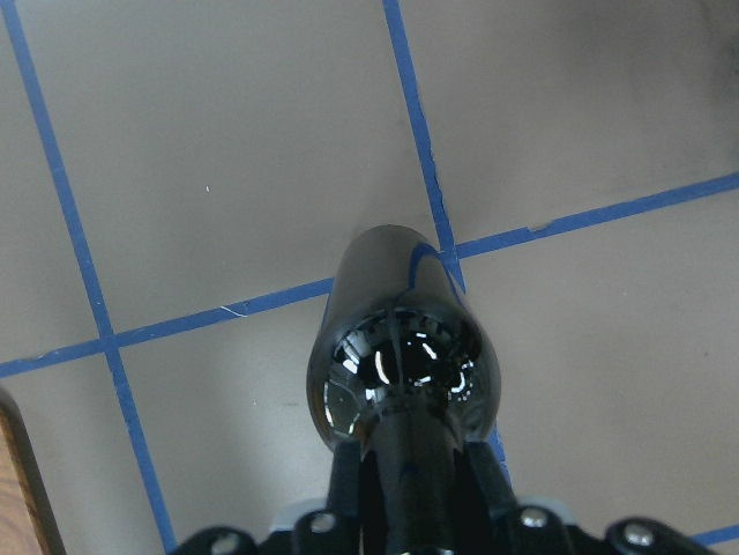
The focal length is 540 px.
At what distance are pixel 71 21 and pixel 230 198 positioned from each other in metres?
0.155

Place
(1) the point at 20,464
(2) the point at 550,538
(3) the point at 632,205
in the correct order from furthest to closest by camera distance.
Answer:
(1) the point at 20,464 → (3) the point at 632,205 → (2) the point at 550,538

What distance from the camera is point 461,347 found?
0.180m

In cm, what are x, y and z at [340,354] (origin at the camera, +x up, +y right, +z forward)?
(-2.6, -1.1, 18.1)

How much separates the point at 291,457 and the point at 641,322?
0.257 meters

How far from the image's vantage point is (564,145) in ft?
1.155

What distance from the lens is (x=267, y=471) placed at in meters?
0.379

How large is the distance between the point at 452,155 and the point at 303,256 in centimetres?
11.9

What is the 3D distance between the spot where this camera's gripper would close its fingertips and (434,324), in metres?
0.048

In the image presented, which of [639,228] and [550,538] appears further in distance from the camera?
[639,228]

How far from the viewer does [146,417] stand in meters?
0.377

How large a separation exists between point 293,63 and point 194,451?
0.899 ft

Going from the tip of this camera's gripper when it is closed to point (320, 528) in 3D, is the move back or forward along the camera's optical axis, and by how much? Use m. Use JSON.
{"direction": "back", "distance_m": 0.049}

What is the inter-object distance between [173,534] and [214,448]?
0.072 m

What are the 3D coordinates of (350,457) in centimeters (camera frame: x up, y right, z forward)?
(-4.9, -0.6, 14.8)

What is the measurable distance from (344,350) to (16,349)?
30.9 cm

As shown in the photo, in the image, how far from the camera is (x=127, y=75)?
1.161 feet

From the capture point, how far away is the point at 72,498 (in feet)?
1.258

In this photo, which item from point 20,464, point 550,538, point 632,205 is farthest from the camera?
point 20,464

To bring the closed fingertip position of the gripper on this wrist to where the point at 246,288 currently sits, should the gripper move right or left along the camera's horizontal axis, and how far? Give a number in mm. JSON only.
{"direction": "left", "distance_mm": 97}

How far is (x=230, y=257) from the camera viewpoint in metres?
0.364

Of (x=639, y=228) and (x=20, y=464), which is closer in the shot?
(x=639, y=228)

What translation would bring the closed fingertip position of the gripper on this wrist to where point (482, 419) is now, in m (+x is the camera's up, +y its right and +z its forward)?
(0.010, 0.025, 0.019)

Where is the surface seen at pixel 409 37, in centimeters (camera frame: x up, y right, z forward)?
(15.5, 2.4, 34.8)

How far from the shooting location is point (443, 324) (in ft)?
0.597

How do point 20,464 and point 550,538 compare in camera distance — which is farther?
point 20,464

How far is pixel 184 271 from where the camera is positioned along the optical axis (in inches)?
14.41
